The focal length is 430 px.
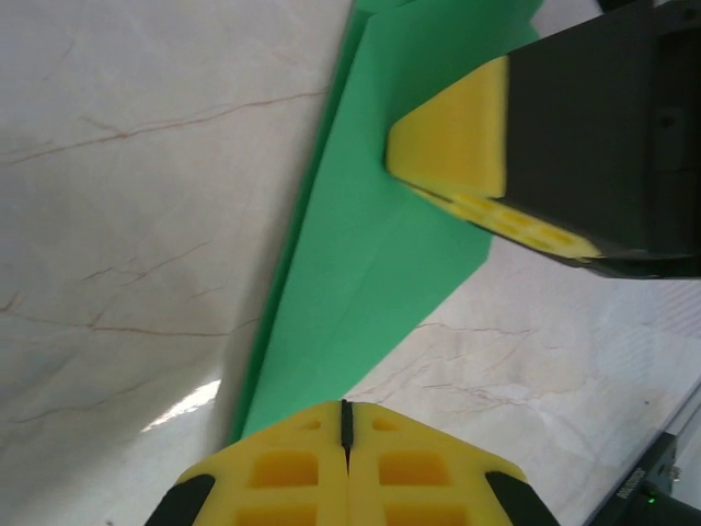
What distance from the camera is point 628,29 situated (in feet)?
0.319

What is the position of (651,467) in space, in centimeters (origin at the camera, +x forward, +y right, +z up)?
(35.9, 25.9, -17.1)

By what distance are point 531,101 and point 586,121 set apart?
0.013m

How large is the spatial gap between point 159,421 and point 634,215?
119mm

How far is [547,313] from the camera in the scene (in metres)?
0.217

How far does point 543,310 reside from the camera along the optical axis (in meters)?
0.214

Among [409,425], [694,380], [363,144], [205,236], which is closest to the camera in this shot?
[409,425]

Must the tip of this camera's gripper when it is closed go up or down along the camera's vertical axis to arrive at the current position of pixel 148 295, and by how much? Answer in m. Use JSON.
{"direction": "up", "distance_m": 0.028}

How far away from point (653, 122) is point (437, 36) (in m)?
0.073

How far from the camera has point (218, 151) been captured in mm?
100

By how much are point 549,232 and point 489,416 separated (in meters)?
0.114

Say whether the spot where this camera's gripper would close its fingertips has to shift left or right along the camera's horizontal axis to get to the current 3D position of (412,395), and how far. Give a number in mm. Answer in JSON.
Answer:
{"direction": "right", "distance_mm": 24}

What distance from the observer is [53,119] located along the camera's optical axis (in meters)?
0.080

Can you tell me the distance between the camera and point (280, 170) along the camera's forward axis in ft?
0.365

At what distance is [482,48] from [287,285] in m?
0.115

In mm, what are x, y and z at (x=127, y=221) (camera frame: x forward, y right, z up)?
(90, -46, 9)

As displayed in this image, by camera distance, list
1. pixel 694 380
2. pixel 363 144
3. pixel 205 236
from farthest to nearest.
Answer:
pixel 694 380
pixel 363 144
pixel 205 236

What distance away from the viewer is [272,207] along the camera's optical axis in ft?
0.365

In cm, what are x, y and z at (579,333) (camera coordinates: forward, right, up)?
(24.7, 13.6, -4.0)

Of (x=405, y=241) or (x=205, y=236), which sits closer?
(x=205, y=236)

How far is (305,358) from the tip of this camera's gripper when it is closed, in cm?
3.4

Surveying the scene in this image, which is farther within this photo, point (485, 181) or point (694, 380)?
point (694, 380)

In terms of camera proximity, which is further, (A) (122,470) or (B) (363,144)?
(B) (363,144)

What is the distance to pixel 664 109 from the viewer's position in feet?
0.331

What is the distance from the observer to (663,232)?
0.099 metres

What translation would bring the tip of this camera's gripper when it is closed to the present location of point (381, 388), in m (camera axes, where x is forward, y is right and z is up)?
(0.054, 0.012, -0.007)

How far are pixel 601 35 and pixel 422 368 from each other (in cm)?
11.4
